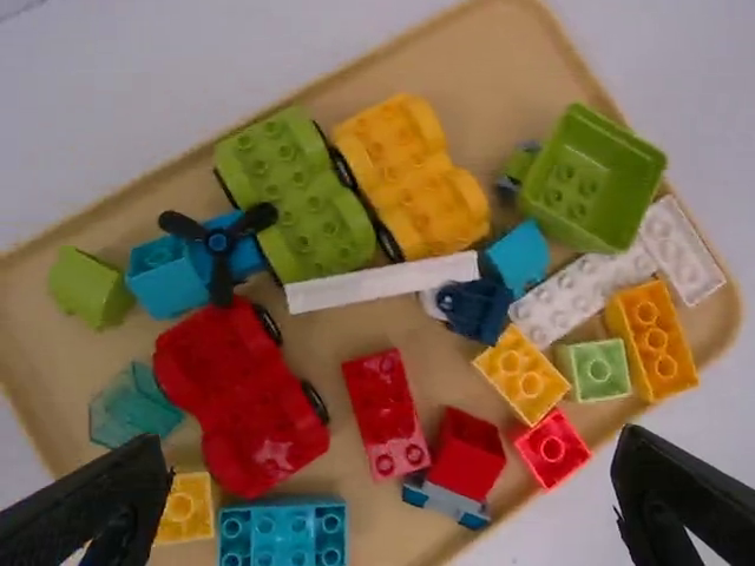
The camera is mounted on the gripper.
If you use the white block located at column 394, row 280 as a reference, is the orange block located at column 641, row 313 on the left or the right in the photo?
Right.
Straight-line from the fingertips, is the red block located at column 394, row 442 at most 250 mm away? Return a boolean.
True
Should the white block located at column 394, row 280 go down or up in the frame in order to reach the red block located at column 394, row 442?
Down.
Looking from the orange block located at column 641, row 313 in the image, is the red block located at column 394, row 442 up or down?
Down.
Does moving the gripper forward 300 mm result in the fingertips passing the orange block located at column 641, row 313? Return a boolean.
True
